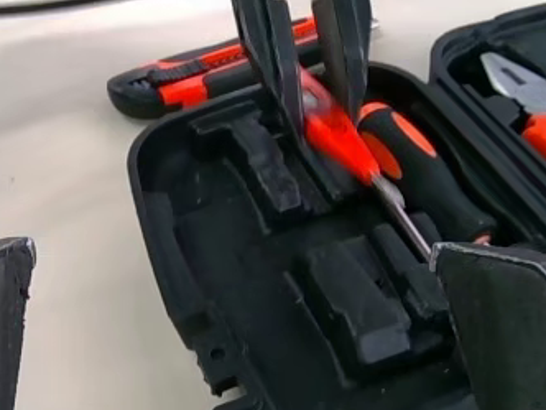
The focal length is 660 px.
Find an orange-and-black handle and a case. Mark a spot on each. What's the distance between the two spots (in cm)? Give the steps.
Orange-and-black handle: pixel (408, 160), depth ≈ 26.6 cm
Case: pixel (300, 297), depth ≈ 25.1 cm
Gap across the image ≈ 7.1 cm
Depth gap = 26.6 − 25.1 = 1.5 cm
Total distance = √(gap across the image² + depth gap²) = √(7.1² + 1.5²) = 7.3 cm
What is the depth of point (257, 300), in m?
0.253
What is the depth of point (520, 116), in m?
0.284
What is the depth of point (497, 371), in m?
0.086
